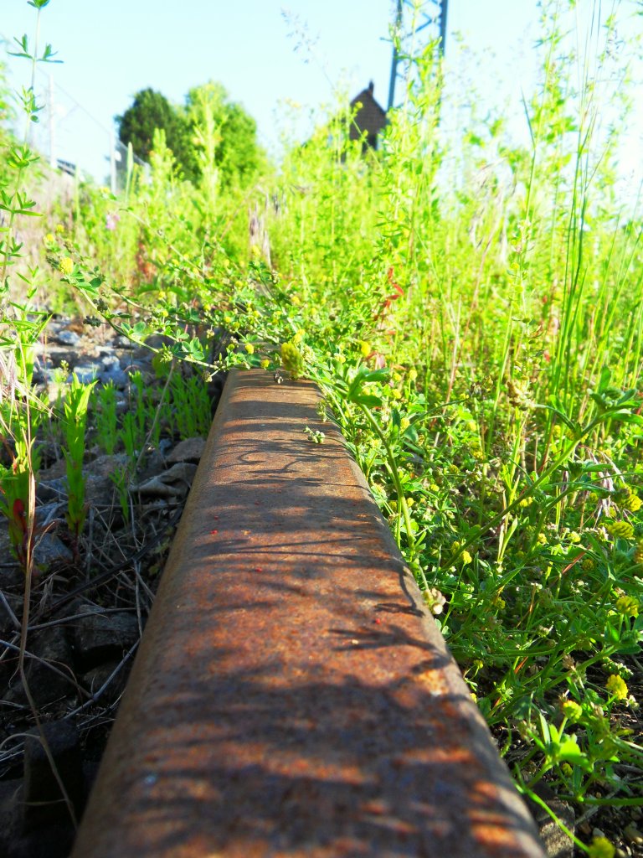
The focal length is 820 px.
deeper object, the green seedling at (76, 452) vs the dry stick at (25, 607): the green seedling
